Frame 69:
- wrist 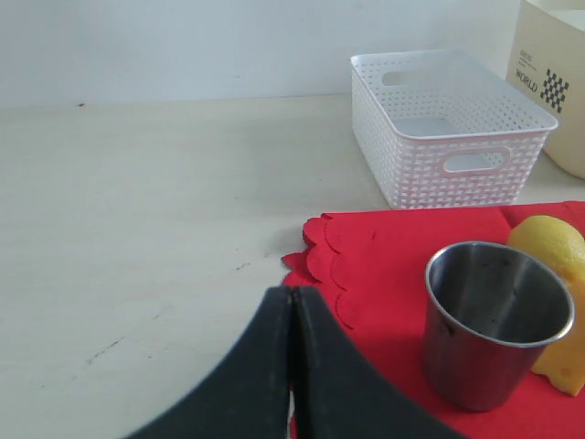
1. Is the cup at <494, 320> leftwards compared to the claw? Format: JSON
{"value": false}
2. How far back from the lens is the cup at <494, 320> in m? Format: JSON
{"value_m": 0.297}
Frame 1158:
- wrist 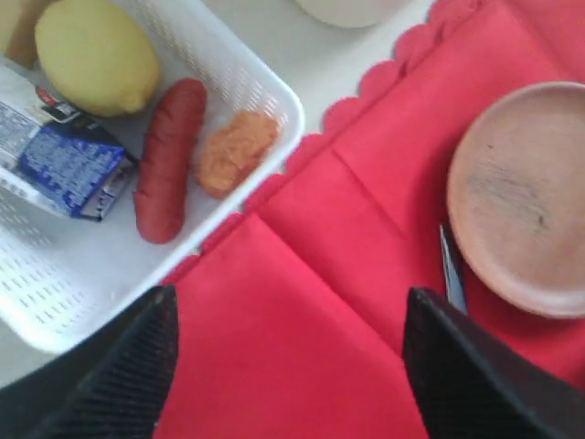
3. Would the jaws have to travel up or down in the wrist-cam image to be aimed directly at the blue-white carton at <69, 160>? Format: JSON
{"value": "up"}
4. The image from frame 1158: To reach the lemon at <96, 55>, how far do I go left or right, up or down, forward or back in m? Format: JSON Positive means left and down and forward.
{"left_m": 0.097, "down_m": -0.060, "forward_m": 0.133}
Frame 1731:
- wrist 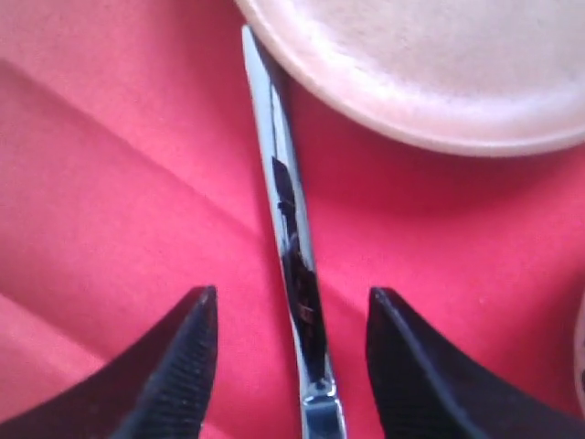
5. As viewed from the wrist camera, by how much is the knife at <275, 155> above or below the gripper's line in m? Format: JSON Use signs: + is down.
{"down_m": -0.039}
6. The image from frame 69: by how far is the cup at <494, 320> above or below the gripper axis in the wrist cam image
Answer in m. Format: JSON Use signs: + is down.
{"down_m": 0.107}
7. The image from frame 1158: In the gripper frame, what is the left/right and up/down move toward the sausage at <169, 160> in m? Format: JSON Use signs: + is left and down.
{"left_m": 0.068, "down_m": -0.005}
